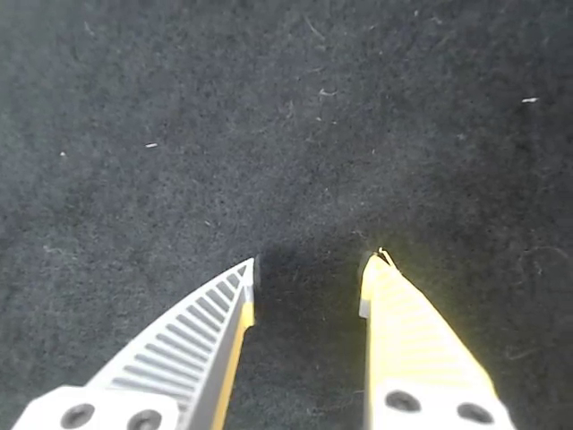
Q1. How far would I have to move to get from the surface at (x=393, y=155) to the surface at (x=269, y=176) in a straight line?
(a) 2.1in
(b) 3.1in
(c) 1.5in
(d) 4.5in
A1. c

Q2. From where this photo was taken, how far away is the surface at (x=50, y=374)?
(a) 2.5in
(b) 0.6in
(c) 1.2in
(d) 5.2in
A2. d

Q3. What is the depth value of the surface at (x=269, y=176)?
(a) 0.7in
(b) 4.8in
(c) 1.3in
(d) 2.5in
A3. b

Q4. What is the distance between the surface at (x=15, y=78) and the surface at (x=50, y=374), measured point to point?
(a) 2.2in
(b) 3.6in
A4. b

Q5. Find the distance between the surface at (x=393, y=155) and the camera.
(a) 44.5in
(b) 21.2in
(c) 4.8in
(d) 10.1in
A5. c

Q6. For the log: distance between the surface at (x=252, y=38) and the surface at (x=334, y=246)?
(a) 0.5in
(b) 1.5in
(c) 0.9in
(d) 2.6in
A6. d

